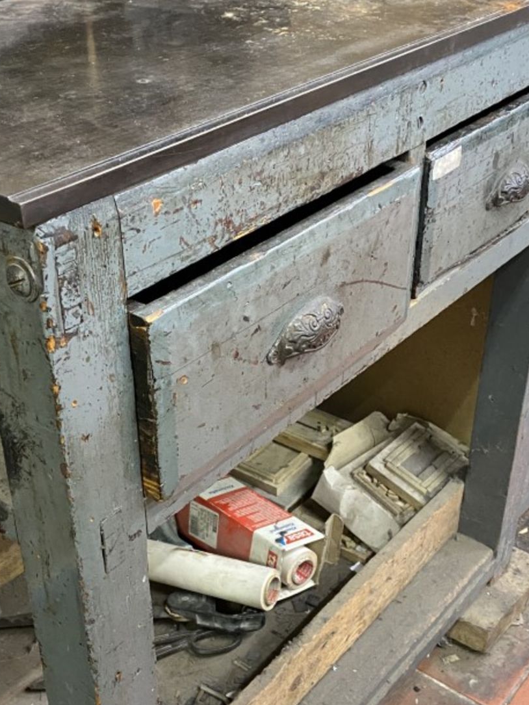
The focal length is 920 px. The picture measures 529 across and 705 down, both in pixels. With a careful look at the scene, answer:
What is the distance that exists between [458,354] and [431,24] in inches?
32.3

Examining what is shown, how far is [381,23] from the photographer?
115 cm

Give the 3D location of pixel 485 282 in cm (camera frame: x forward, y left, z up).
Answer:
(169, -40, 12)

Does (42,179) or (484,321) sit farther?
(484,321)

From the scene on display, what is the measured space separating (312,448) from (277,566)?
1.36 ft

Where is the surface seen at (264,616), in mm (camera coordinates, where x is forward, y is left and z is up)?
(1638, -1, -477)

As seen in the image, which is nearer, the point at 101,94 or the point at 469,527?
the point at 101,94

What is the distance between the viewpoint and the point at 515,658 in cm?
181

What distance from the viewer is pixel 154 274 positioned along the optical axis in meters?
0.80

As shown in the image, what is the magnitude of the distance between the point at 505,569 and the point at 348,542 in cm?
36

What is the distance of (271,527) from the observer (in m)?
1.63

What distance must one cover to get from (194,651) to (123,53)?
992mm

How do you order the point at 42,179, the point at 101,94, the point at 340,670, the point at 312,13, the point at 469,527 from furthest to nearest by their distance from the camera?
the point at 469,527 > the point at 340,670 > the point at 312,13 > the point at 101,94 > the point at 42,179

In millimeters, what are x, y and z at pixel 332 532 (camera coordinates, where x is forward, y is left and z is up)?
(1761, -131, -347)

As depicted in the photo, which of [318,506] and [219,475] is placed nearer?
[219,475]

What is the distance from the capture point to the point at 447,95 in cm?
112

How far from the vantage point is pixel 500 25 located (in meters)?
1.16

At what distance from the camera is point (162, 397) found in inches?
32.2

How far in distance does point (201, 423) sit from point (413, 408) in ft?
3.78

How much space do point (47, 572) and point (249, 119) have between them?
1.50ft

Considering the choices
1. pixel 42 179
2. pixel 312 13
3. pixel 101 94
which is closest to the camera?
pixel 42 179

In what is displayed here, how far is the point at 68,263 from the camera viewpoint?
0.71 m

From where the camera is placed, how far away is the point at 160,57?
3.38 ft
